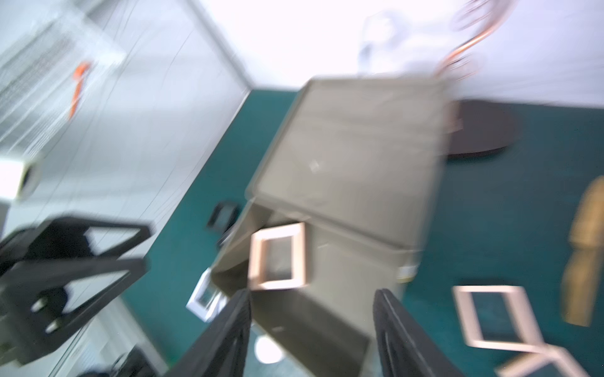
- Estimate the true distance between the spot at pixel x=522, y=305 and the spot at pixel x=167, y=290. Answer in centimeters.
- Roughly 67.6 centimeters in a straight line.
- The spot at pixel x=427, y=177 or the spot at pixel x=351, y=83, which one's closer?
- The spot at pixel x=427, y=177 is closer.
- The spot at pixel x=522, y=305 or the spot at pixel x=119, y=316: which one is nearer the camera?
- The spot at pixel x=522, y=305, by the look of it.
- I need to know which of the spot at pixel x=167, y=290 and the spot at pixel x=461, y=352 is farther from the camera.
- The spot at pixel x=167, y=290, it's more distant.
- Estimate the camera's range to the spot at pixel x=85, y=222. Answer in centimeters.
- It's about 19.0 centimeters away.
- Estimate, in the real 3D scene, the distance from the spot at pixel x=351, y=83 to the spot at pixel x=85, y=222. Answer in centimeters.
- approx 33.3 centimeters
